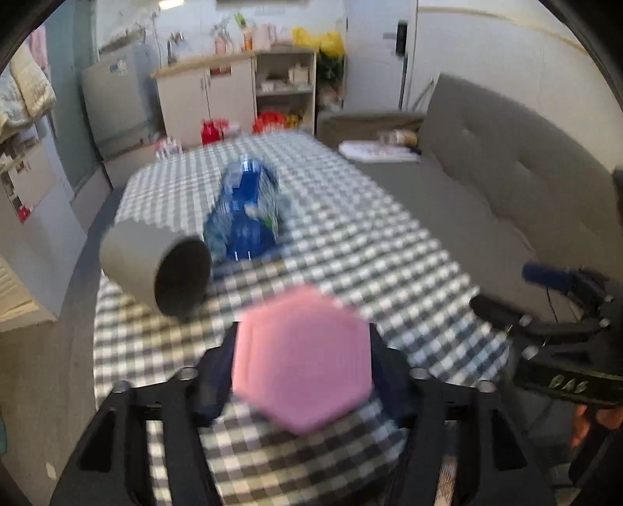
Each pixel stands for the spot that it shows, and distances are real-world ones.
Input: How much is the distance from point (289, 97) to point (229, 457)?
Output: approximately 215.4 cm
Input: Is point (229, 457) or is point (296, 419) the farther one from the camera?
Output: point (229, 457)
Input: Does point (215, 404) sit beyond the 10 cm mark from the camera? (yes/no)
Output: no
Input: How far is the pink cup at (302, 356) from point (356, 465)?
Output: approximately 11.1 cm
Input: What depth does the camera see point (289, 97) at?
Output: approximately 162.6 cm
